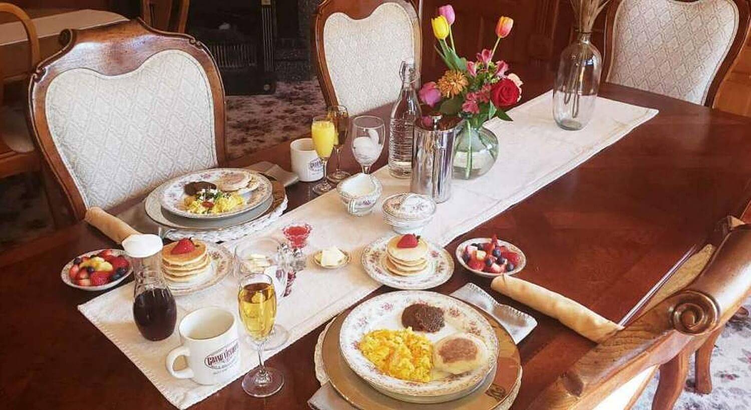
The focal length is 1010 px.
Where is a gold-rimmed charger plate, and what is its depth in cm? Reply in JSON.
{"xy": [474, 399], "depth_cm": 166.4}
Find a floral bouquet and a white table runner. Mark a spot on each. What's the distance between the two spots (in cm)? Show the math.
Floral bouquet: pixel (471, 93), depth ≈ 221.6 cm
White table runner: pixel (348, 232), depth ≈ 215.8 cm
Offset in the image plane ≈ 40.7 cm
Depth offset = 221.6 − 215.8 = 5.8 cm
Total distance = √(offset in the image plane² + depth offset²) = √(40.7² + 5.8²) = 41.1 cm
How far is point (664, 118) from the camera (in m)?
2.869
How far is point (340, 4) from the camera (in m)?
2.934
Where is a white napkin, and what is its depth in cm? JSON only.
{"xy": [463, 292], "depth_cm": 192.0}
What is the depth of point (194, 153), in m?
2.607
